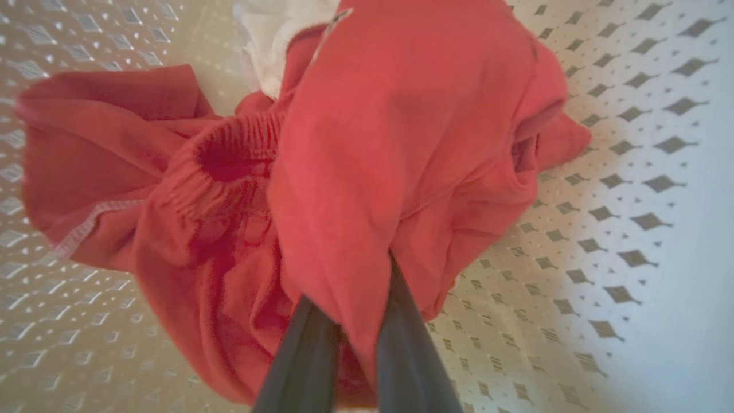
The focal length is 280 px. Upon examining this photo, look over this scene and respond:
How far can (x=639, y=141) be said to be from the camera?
0.097m

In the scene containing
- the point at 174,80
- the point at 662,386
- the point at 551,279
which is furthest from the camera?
the point at 174,80

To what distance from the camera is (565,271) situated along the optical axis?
0.370 ft

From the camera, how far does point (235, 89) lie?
0.170m

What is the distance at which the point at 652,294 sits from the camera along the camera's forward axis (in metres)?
0.083

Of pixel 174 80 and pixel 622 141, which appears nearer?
pixel 622 141

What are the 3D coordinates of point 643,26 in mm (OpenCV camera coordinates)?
(103, -64, 97)

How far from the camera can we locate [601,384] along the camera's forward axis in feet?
0.296

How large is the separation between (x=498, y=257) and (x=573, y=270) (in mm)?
40

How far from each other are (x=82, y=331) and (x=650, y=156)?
0.827ft

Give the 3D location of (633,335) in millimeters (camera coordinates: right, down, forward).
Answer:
(86, 44, 86)

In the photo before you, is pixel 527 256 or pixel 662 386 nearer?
pixel 662 386

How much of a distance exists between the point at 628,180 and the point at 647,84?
3.6cm

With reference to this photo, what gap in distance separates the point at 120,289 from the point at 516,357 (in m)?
0.205

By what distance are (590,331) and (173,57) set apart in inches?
8.77

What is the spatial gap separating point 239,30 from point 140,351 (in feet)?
0.623

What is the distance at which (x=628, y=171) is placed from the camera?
9.9 cm

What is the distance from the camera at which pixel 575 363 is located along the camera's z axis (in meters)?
0.100

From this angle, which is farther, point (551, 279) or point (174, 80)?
point (174, 80)

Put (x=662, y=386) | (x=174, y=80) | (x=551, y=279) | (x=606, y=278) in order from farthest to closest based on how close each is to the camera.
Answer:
(x=174, y=80), (x=551, y=279), (x=606, y=278), (x=662, y=386)

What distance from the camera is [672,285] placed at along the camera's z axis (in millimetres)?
79

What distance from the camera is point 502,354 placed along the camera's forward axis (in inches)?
5.12

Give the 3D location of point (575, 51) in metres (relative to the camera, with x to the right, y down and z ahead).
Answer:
(0.097, -0.068, 0.125)
